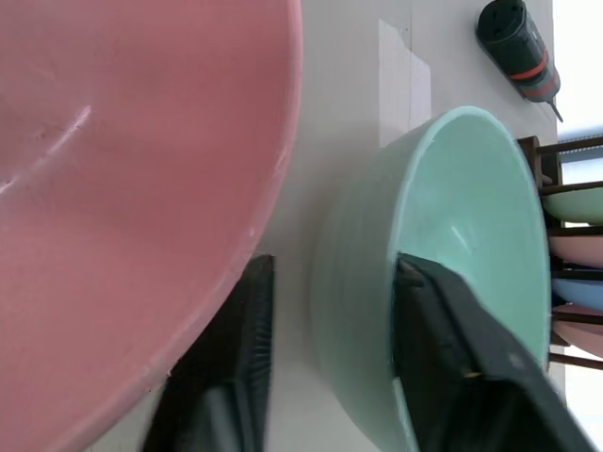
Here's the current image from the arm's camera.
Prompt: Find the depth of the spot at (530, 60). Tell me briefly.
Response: 301 millimetres.

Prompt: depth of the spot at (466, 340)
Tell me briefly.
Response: It's about 62 millimetres away.

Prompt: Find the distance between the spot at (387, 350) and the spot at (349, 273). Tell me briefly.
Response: I'd say 21 millimetres.

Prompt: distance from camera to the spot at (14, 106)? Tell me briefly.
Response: Depth: 81 millimetres.

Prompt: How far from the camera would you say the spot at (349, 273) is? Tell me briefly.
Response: Its depth is about 96 millimetres.

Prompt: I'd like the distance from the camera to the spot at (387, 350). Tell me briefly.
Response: The spot at (387, 350) sits about 85 millimetres away.

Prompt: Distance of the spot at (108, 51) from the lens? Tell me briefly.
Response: Approximately 89 millimetres.

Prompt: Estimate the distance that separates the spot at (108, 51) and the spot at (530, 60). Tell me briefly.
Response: About 331 millimetres.

